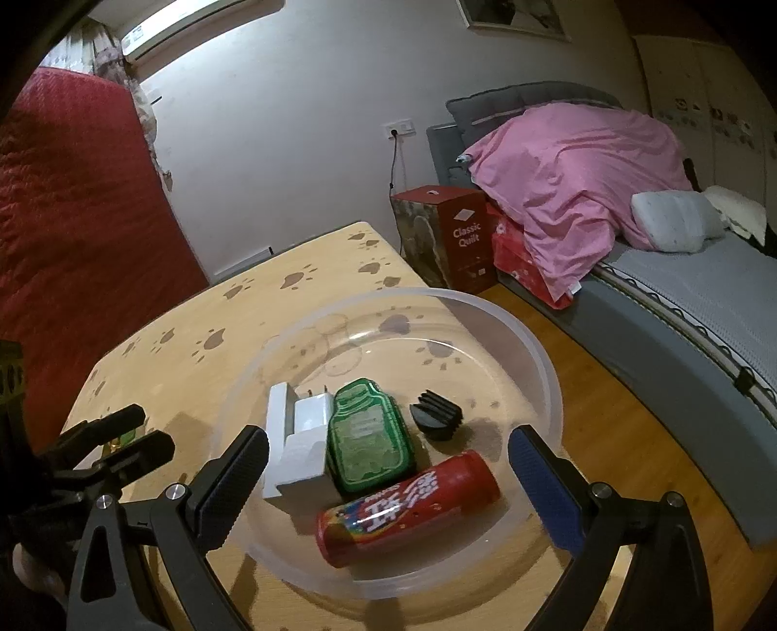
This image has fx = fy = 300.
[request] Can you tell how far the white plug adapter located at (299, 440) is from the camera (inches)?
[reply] 6.6 inches
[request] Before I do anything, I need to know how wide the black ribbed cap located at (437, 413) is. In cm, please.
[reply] 3.0 centimeters
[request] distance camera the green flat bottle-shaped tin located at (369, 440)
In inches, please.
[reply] 6.1 inches
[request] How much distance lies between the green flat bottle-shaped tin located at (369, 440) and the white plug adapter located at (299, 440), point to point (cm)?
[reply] 4.5 centimeters
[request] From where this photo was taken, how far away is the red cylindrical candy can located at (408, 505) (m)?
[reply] 0.123 meters
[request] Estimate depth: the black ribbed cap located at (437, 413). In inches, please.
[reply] 6.7 inches
